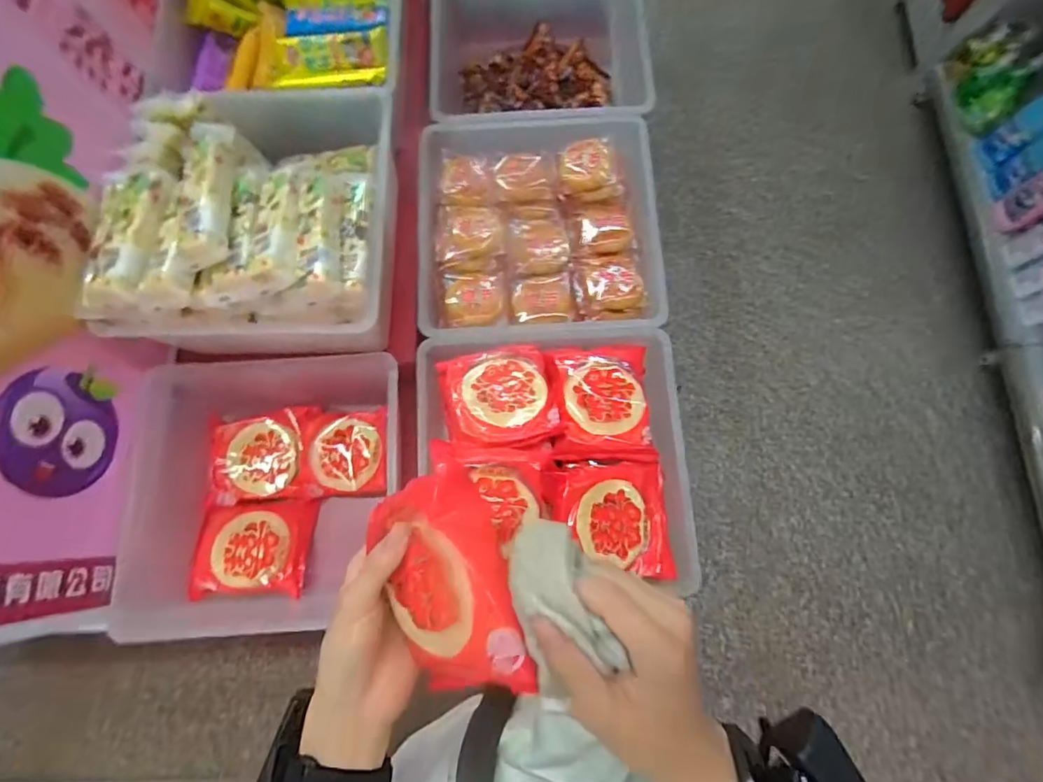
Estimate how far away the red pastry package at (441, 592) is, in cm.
31.5
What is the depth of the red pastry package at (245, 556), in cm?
66.1
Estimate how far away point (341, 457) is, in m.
0.674
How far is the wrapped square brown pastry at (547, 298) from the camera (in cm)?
66.0
